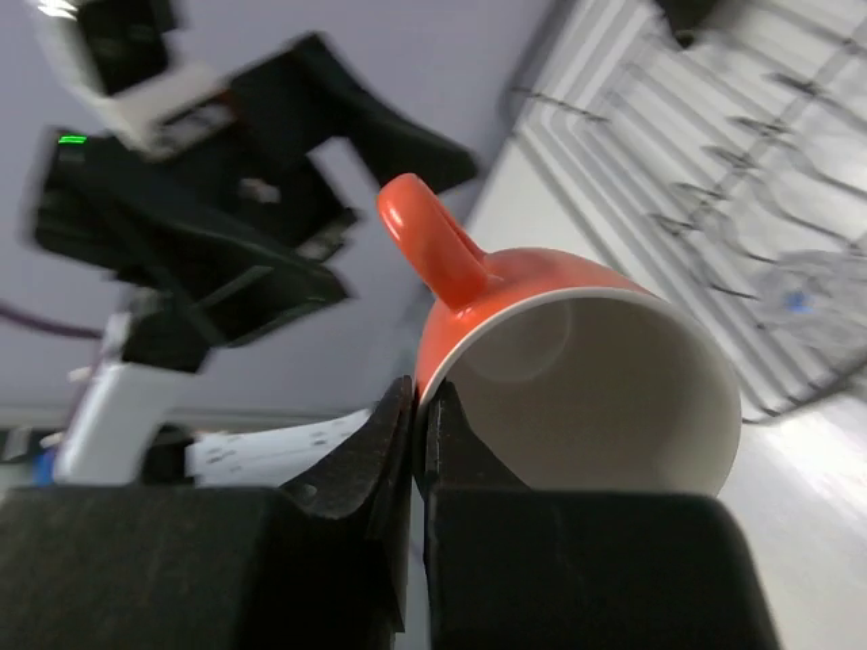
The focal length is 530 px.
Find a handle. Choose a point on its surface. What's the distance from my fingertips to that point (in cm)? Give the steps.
Where the fingertips would meet: pixel (425, 388), depth: about 14.9 cm
Handle: pixel (440, 251), depth: about 12.6 cm
Ahead = object depth - fingertip depth = 12.6 - 14.9 = -2.3 cm
Right of the fingertips: about 0.5 cm
Down from the fingertips: about -3.5 cm
Straight-line distance = sqrt(ahead^2 + right^2 + down^2) = sqrt((-2.3)^2 + 0.5^2 + (-3.5)^2) = 4.2 cm
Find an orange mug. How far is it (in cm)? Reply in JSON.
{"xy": [594, 386], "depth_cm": 18.8}
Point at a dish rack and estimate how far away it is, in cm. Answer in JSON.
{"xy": [706, 163], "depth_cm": 46.3}
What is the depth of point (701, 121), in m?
0.473
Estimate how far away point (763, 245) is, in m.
0.412
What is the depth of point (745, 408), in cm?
40.7
